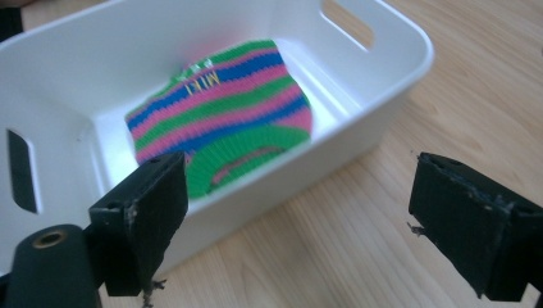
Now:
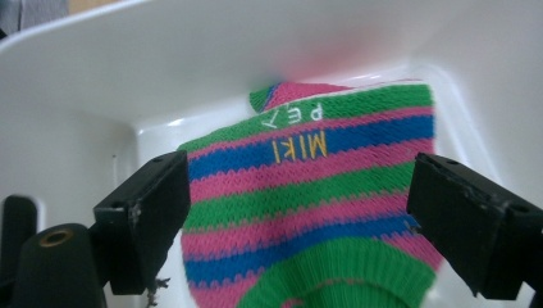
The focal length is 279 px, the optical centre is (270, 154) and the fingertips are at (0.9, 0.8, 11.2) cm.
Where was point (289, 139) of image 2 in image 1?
[195, 81]
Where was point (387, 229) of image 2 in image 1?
[272, 118]
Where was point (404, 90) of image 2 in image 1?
[257, 42]
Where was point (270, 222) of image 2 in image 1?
[195, 125]
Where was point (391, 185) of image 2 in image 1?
[268, 94]
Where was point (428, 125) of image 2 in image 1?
[277, 57]
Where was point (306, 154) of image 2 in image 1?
[208, 85]
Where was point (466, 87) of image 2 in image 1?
[302, 44]
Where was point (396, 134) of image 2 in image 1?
[259, 65]
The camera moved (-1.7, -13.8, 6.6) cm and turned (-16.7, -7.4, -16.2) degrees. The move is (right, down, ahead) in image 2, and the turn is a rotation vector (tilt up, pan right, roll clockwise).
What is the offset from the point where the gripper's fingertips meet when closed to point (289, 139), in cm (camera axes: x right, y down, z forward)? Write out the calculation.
In image 1: (195, 81)
Lens distortion: small
Corrected for the turn = (195, 81) rotated by (16.7, 7.4, 16.2) degrees = (263, -28)
Disparity in y = -28 - 139 = -167 px
Pixels from centre = -28 - 154 = -182 px
Depth = (focal length * move down - pixels from centre * move ahead) / disparity = (279 * (-13.8) - (-182) * 6.6) / (-167) = (-3850.2 - (-1201.2)) / (-167) = -2649 / (-167) = 15.9 cm
Right of the camera = (x - centre x) * depth / focal length = (289 - 270) * 15.9 / 279 = 1.1 cm
Down from the camera = (y - centre y) * depth / focal length = (139 - 154) * 15.9 / 279 = -0.9 cm
From the fingertips = (right, down, depth) - fingertips = (1.1, -0.9, 15.9) - (0.9, 0.8, 11.2) = (0.2, -1.7, 4.7) cm
If I closed now, would that point be between the fingertips? no
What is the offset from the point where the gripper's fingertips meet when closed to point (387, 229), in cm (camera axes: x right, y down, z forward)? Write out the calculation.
In image 1: (272, 118)
Lens distortion: small
Corrected for the turn = (272, 118) rotated by (16.7, 7.4, 16.2) degrees = (333, 37)
Disparity in y = 37 - 229 = -192 px
Pixels from centre = 37 - 154 = -117 px
Depth = (focal length * move down - pixels from centre * move ahead) / disparity = (279 * (-13.8) - (-117) * 6.6) / (-192) = (-3850.2 - (-772.2)) / (-192) = -3078 / (-192) = 16.0 cm
Right of the camera = (x - centre x) * depth / focal length = (387 - 270) * 16.0 / 279 = 6.7 cm
Down from the camera = (y - centre y) * depth / focal length = (229 - 154) * 16.0 / 279 = 4.3 cm
From the fingertips = (right, down, depth) - fingertips = (6.7, 4.3, 16.0) - (0.9, 0.8, 11.2) = (5.8, 3.5, 4.8) cm
If I closed now, would that point be between the fingertips? no
